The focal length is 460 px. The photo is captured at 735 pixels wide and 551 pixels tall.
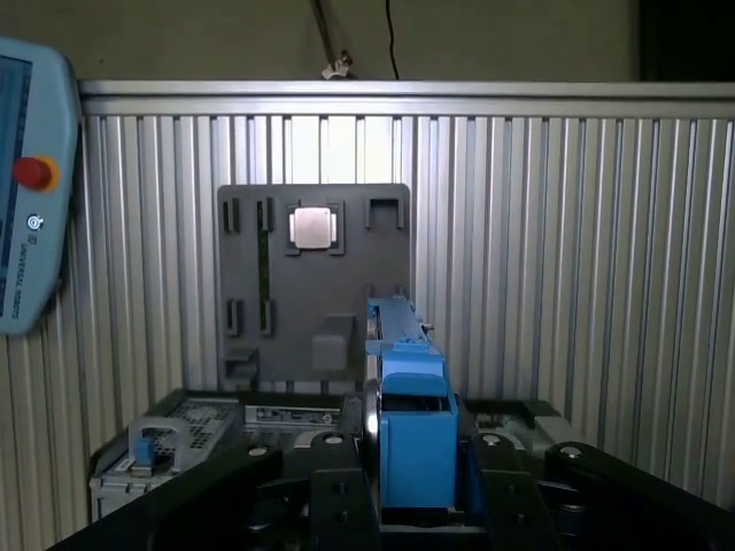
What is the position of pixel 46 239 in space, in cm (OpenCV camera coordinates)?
(-32.8, -4.2, 45.7)

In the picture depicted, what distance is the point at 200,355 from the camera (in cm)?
50.6

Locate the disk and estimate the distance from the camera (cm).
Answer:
(415,426), 12.4 cm

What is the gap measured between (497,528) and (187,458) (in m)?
0.36

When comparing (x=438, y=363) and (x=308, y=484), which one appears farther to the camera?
(x=438, y=363)

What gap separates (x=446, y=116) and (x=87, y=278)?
42.9 cm

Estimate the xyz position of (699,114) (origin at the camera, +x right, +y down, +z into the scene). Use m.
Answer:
(0.352, -0.177, 0.476)

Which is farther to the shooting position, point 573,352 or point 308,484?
point 573,352

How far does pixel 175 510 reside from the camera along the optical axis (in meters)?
0.08

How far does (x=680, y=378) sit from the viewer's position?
0.50m

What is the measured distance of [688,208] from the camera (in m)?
0.49

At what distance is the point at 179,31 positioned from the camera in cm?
120.3

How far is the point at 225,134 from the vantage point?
18.97 inches

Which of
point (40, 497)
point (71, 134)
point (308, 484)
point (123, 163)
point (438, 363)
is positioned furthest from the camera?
point (40, 497)

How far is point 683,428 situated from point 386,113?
1.583 ft

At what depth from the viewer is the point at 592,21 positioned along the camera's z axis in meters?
1.16

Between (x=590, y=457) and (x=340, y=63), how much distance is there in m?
0.94

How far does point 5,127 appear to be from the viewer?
1.463 ft
